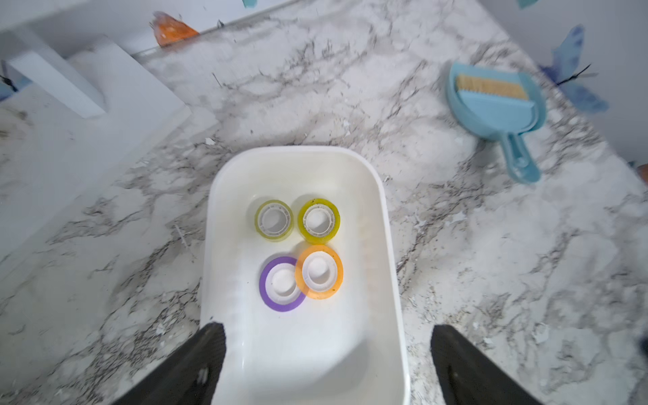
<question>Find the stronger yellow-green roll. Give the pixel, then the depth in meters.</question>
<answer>(318, 219), 0.258 meters</answer>
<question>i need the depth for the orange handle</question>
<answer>This image doesn't seem to have an orange handle in it.</answer>
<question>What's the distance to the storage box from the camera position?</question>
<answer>0.229 meters</answer>
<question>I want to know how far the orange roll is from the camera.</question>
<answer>0.245 meters</answer>
